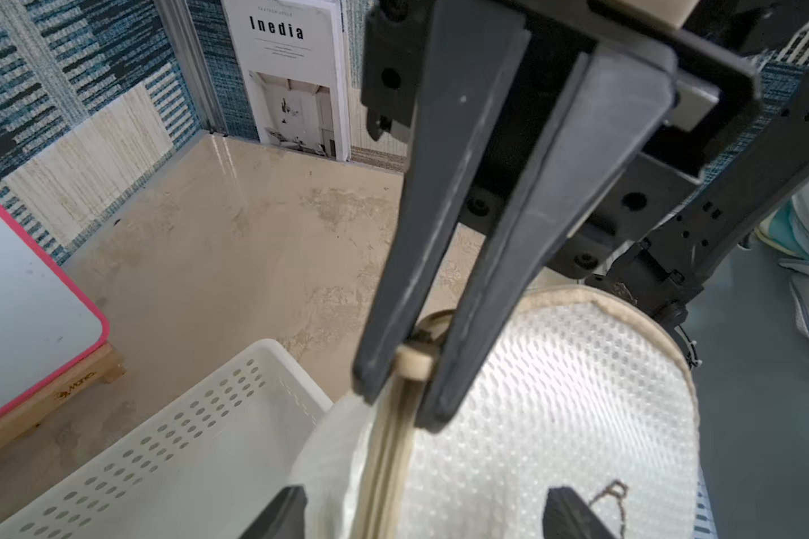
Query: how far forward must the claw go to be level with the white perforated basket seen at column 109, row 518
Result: ~149 millimeters
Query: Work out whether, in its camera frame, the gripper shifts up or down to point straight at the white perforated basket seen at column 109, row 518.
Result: down
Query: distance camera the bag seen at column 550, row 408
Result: ~113 millimeters
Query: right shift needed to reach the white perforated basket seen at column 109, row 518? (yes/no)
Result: no
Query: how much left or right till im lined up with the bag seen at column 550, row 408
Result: 36 millimeters right
